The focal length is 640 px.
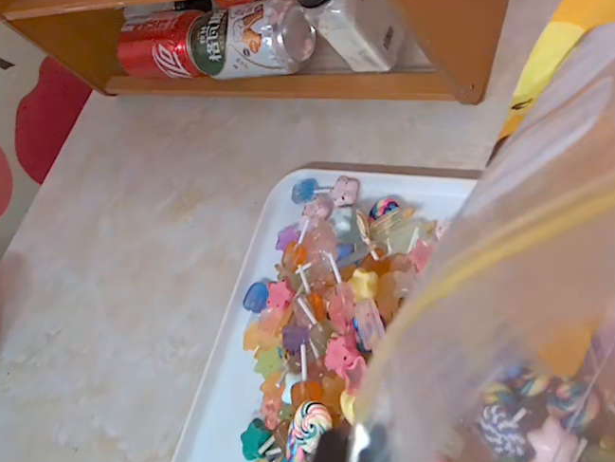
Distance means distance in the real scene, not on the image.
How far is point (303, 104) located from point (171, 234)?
0.170m

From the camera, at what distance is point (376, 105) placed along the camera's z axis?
537mm

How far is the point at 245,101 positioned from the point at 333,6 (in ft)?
0.651

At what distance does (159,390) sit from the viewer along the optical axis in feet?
1.821

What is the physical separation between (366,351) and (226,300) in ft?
0.568

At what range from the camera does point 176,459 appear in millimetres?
509

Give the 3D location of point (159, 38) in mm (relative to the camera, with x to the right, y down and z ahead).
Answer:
(-147, -183, 626)

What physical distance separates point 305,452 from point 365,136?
0.233 metres

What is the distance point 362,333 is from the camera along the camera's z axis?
0.412 metres

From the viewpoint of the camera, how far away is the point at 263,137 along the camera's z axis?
0.602 m

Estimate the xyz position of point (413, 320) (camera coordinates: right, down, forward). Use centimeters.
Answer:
(1.8, 1.3, 11.0)

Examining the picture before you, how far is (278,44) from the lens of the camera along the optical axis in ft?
1.750

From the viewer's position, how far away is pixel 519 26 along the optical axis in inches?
18.89

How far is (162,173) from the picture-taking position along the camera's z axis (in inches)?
26.24

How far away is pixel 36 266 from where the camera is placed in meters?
0.726

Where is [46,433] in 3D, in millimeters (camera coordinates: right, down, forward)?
(-225, 156, 612)
